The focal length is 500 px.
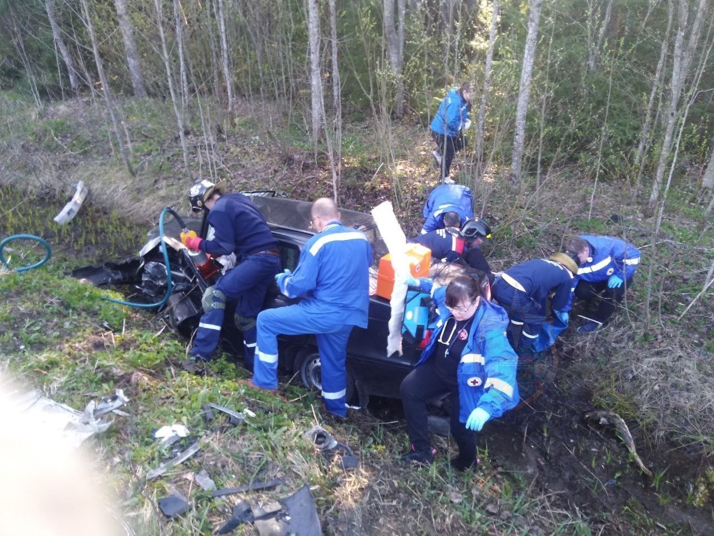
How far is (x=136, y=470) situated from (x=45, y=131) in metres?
11.1

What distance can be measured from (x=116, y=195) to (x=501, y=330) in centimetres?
848

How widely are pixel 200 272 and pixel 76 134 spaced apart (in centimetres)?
865

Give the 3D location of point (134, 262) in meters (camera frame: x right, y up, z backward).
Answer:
(-2.72, 0.06, -6.11)

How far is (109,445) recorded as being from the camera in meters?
3.37

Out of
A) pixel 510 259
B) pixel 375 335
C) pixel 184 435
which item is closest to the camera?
pixel 184 435

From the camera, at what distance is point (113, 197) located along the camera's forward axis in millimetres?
9484

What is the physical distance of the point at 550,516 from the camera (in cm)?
367

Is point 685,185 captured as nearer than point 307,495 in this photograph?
No

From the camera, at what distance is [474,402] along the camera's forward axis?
340cm

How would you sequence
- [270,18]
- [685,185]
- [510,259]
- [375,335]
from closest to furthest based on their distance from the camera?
[375,335], [510,259], [685,185], [270,18]

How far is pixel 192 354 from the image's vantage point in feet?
15.4

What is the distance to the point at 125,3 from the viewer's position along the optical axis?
10.9m

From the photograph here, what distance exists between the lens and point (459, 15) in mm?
6457

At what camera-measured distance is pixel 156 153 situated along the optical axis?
1033cm

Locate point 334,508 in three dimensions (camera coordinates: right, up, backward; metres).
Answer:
(-0.14, -1.56, -3.23)

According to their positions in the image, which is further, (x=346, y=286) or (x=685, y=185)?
(x=685, y=185)

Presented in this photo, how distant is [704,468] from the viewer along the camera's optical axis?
4305 millimetres

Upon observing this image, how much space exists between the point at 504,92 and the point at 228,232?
561 centimetres

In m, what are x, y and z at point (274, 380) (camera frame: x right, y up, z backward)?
(-0.70, -0.95, -4.24)

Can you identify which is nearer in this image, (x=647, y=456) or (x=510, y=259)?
(x=647, y=456)

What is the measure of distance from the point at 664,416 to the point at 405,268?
2.95 meters

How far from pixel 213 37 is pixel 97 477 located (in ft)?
30.6
